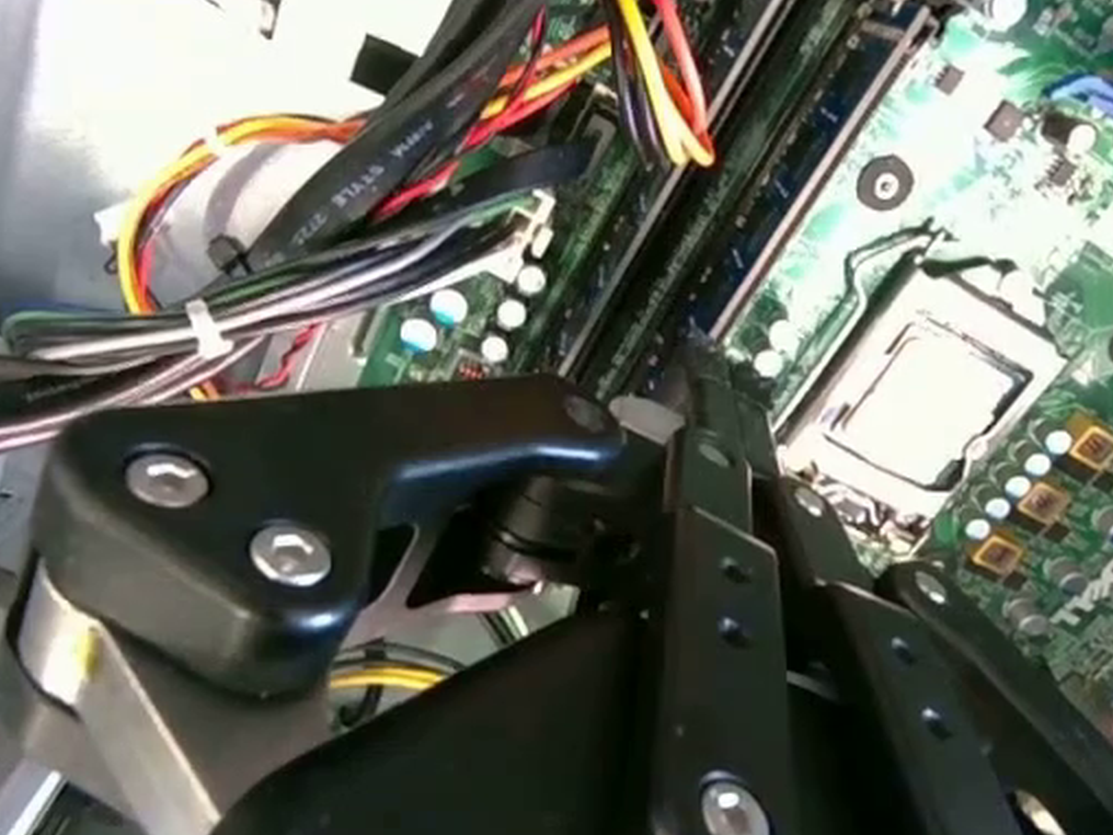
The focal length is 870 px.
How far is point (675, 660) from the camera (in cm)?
7.6
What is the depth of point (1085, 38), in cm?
16.7
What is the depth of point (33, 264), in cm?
20.2
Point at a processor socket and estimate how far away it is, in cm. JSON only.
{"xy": [945, 367], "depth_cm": 19.8}
